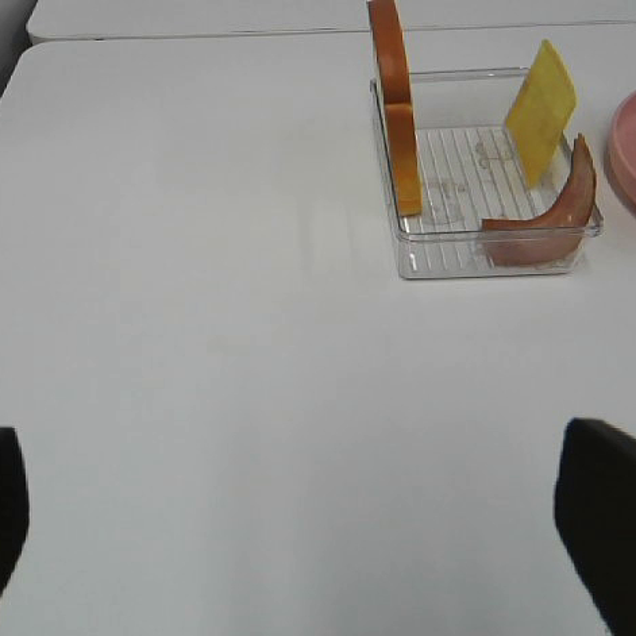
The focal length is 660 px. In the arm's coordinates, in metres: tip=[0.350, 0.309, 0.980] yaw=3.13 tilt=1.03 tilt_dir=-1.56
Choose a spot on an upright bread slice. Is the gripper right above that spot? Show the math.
Upright bread slice: pixel (397, 122)
Spot straight below the gripper: below the picture
Error right in the picture ~ 0.069 m
Error up in the picture ~ 0.315 m
Picture right, in the arm's axes = (cos(yaw), sin(yaw)) = (cos(3.13), sin(3.13)) = (-1.000, 0.012)
Picture up, in the arm's axes = (-sin(yaw), cos(yaw)) = (-0.012, -1.000)
Move = error right * picture right + error up * picture up = 0.069 * (-1.000, 0.012) + 0.315 * (-0.012, -1.000) = (-0.073, -0.314) m
Goal = tip + move = (0.350, 0.309) + (-0.073, -0.314) = (0.277, -0.005) m
Length of the move = sqrt((-0.073)**2 + (-0.314)**2) = 0.322 m
Lined up (within 0.02 m)? 0.322 >= 0.02, so no
